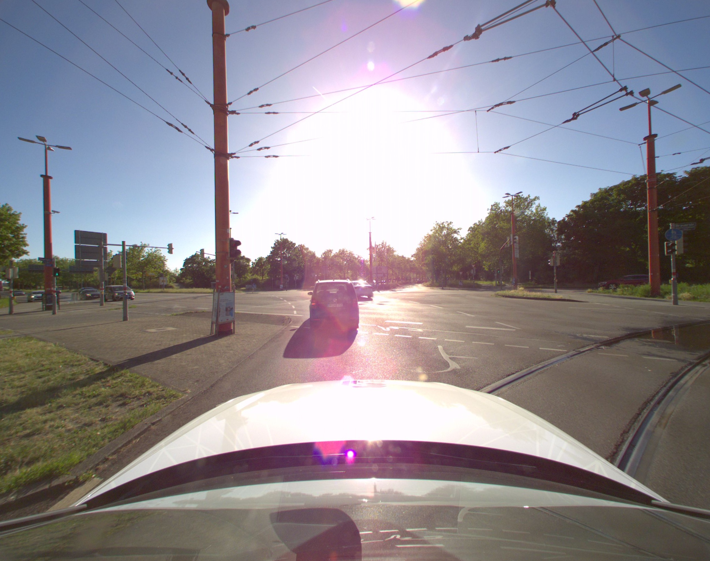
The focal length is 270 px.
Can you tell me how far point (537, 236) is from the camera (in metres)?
52.7

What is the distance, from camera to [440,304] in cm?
1527

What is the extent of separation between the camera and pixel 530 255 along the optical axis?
51.7 metres

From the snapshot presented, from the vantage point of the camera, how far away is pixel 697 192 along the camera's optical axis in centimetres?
2791

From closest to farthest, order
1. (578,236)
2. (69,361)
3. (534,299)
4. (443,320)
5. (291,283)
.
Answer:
(69,361), (443,320), (534,299), (578,236), (291,283)

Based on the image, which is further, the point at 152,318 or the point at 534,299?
the point at 534,299

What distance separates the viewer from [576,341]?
20.7 feet

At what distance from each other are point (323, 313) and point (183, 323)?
6010mm

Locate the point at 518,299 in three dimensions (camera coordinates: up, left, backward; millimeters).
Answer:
(-1280, -10076, -16927)

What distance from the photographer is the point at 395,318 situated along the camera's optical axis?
1054cm

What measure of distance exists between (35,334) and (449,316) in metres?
13.6

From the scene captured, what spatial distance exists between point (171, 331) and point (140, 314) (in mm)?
7863

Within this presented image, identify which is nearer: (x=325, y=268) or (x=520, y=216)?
(x=520, y=216)

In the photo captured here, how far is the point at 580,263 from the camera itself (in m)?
38.8

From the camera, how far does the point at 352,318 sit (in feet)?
27.9

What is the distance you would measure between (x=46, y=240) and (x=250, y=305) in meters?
16.8

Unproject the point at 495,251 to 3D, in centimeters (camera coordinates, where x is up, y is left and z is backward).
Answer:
(522, -2637, -5181)

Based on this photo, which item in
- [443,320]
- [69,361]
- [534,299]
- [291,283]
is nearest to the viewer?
[69,361]

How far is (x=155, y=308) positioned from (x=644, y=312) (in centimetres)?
2598

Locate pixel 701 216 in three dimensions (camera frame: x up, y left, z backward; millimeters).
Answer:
(6486, -35817, -27825)

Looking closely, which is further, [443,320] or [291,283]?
[291,283]

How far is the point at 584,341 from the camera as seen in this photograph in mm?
6340

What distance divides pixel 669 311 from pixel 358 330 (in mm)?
12880
